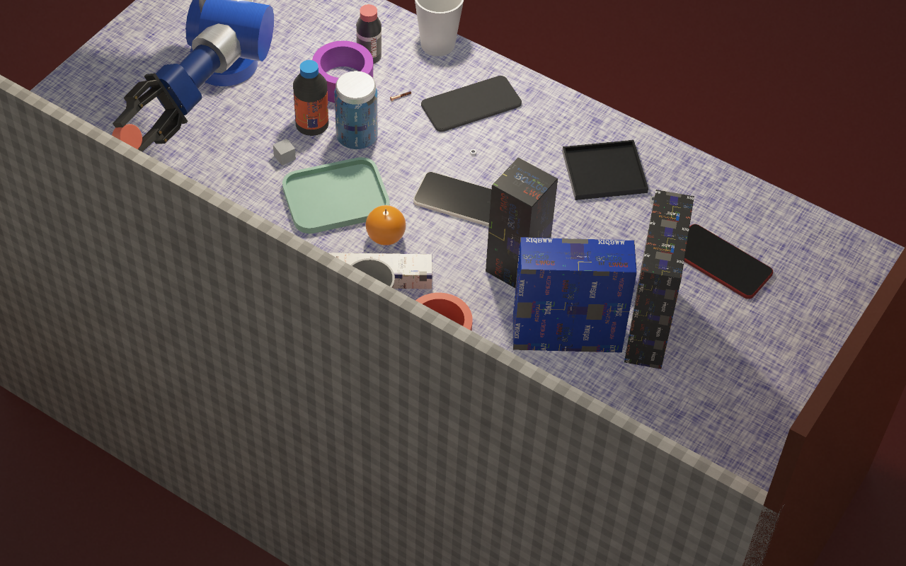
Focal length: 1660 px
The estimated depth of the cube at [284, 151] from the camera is 9 feet.
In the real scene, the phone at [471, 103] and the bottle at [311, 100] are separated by 1 foot, point to point.
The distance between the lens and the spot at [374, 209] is 9 feet.
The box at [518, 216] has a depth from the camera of 8 feet.
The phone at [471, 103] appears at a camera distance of 9 feet.
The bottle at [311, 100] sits 9 feet from the camera.
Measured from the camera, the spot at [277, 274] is 7 feet away.
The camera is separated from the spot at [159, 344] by 9 feet.
